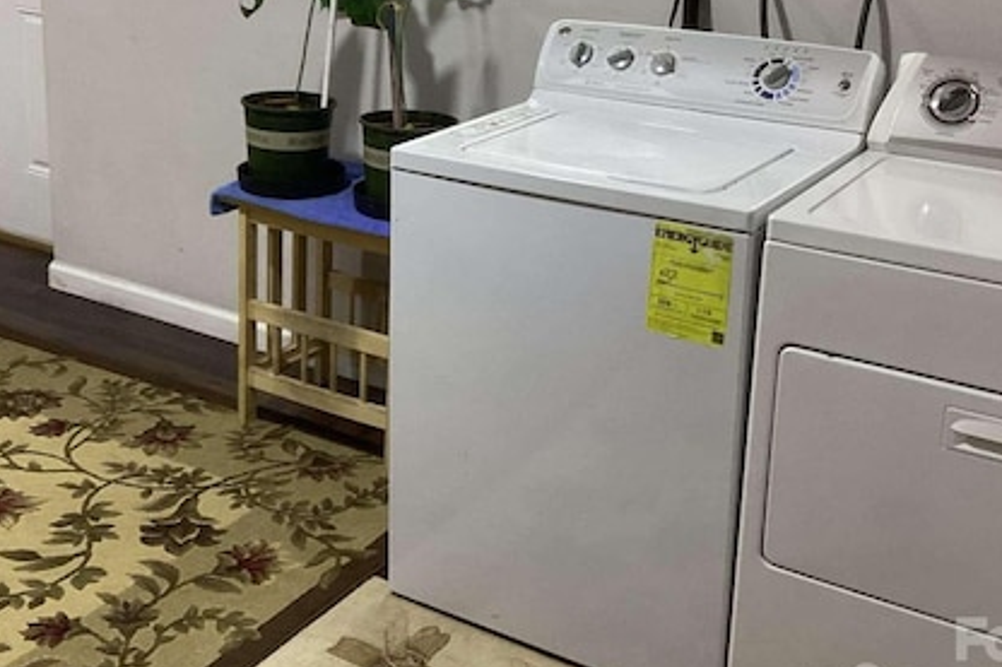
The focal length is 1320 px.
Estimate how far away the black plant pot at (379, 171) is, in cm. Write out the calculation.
Edges: (435, 111), (362, 214)
Real size: about 26.0 cm
Apparent size = sqrt((435 - 362)^2 + (214 - 111)^2) = 126 px
Depth = focal length * real size / apparent size = 1320 * 26.0 / 126 = 272.4 cm
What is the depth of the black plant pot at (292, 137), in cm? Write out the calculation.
Edges: (237, 171), (344, 171)
Real size: about 23.1 cm
Apparent size = 344 - 237 = 107 px
Depth = focal length * real size / apparent size = 1320 * 23.1 / 107 = 285.0 cm
